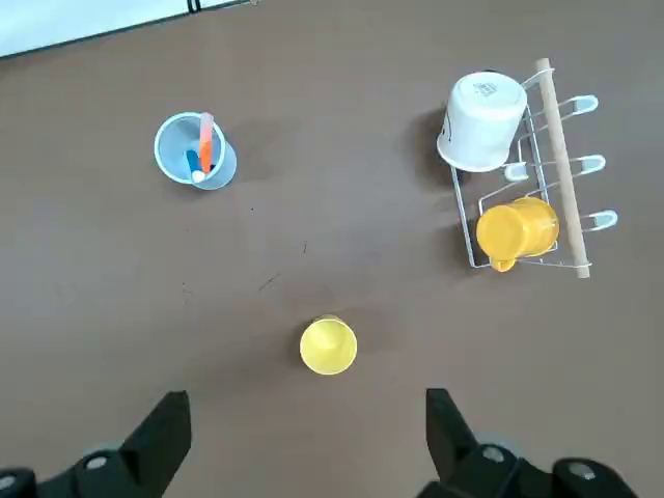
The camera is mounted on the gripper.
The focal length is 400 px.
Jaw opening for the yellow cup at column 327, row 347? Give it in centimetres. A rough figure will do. Around 8 cm.
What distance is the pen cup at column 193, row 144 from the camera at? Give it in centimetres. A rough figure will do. Around 57 cm.
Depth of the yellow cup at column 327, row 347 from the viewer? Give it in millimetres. Around 609 mm.
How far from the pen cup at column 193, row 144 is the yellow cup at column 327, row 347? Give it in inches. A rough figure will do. Around 14 in.
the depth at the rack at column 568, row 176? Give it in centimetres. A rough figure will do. Around 44 cm.
